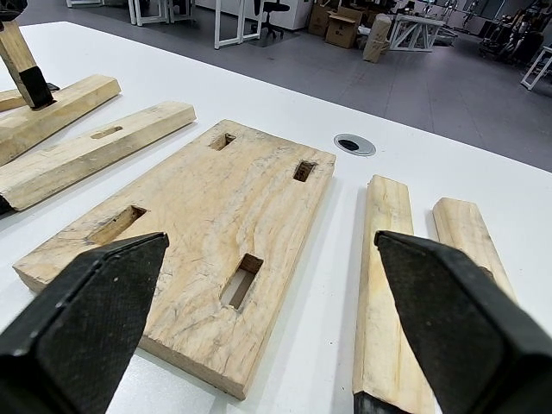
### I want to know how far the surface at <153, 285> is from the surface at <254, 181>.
Approx. 15.2 centimeters.

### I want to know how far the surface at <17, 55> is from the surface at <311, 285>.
Approx. 32.7 centimeters.

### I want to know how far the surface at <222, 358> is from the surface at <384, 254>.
Approx. 8.8 centimeters.

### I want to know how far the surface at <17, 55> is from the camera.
Approx. 22.8 centimeters.

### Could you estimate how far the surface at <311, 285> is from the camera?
Approx. 19.1 centimeters.

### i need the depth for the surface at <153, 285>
Approx. 8.8 centimeters.

